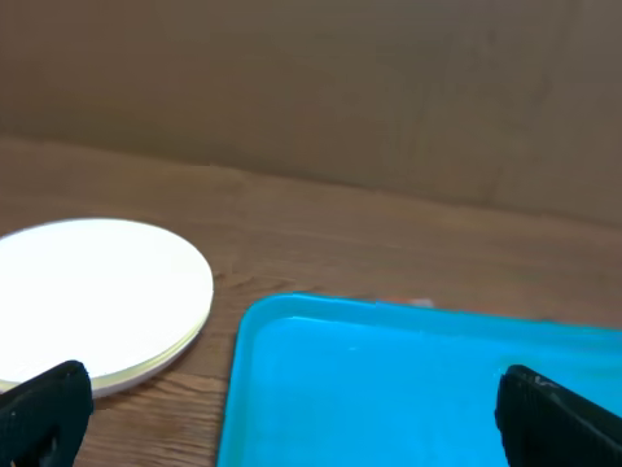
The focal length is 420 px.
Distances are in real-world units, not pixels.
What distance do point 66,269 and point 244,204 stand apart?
8.77 inches

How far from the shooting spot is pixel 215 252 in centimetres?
42.4

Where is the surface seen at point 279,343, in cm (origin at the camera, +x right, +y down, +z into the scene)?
(-2.5, 8.6, 33.1)

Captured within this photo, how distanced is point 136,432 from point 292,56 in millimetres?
456

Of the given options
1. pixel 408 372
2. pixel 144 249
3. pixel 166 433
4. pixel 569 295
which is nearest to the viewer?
pixel 166 433

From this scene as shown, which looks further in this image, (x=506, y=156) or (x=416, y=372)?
(x=506, y=156)

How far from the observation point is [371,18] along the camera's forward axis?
51.2 cm

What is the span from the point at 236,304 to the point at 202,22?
0.362m

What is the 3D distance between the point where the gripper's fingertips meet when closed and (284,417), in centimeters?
20.0

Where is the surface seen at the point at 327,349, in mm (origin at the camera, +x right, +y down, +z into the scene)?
(12, 92, 333)

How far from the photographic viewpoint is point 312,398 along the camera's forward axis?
0.291 metres

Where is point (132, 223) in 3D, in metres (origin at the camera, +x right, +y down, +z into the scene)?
(-0.173, -0.009, 0.400)

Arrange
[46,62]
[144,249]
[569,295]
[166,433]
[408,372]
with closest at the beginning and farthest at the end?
[166,433]
[408,372]
[144,249]
[569,295]
[46,62]

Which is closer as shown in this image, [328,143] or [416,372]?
[416,372]

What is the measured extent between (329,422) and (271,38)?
44.7cm

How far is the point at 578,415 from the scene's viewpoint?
0.072 meters

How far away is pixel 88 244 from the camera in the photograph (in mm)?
377

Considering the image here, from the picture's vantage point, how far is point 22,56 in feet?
1.754

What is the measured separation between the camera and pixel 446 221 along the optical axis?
575 millimetres

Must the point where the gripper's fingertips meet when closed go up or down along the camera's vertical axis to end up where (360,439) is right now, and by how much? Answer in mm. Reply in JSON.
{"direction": "down", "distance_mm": 98}

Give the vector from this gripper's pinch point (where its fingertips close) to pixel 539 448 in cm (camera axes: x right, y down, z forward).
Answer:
(4.9, 0.8, -1.3)

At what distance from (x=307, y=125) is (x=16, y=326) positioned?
419 mm

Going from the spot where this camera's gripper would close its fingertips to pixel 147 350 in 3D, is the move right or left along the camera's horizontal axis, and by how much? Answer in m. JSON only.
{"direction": "left", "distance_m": 0.107}

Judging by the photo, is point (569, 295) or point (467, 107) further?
point (467, 107)

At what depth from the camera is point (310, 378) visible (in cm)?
30.6

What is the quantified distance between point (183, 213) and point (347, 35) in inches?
11.67

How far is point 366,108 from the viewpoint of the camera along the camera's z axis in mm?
571
